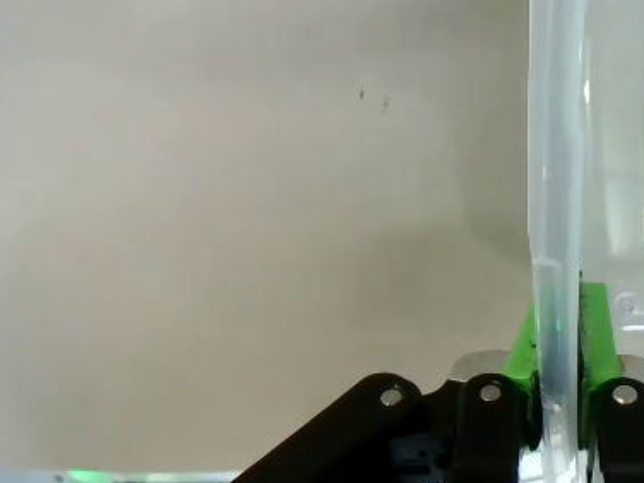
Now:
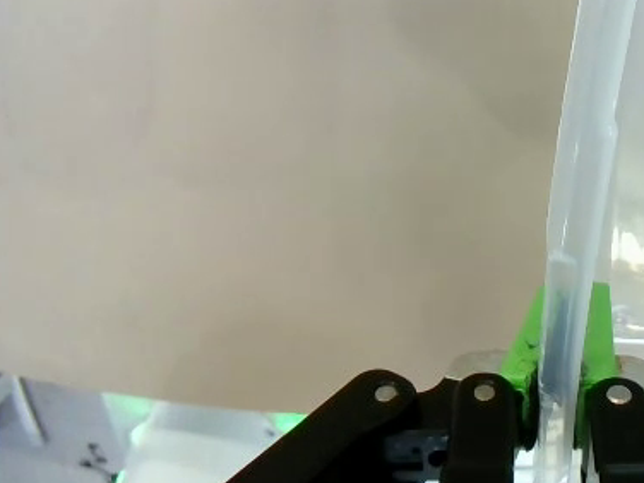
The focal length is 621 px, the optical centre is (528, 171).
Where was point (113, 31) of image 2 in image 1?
out of view
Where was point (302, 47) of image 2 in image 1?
out of view
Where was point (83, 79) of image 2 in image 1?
out of view
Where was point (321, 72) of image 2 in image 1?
out of view
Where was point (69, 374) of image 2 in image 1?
out of view
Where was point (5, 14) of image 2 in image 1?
out of view
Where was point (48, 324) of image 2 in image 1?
out of view
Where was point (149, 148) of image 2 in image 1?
out of view
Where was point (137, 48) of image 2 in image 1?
out of view
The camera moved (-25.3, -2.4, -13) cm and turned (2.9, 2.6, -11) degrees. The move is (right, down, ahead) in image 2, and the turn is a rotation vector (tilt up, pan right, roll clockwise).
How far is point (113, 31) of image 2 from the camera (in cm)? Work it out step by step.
Same point in image 1: out of view, so can't triangulate
Depth ≈ 27.2 cm
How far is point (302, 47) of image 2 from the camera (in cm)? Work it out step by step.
Same point in image 1: out of view, so can't triangulate
Depth ≈ 28.6 cm
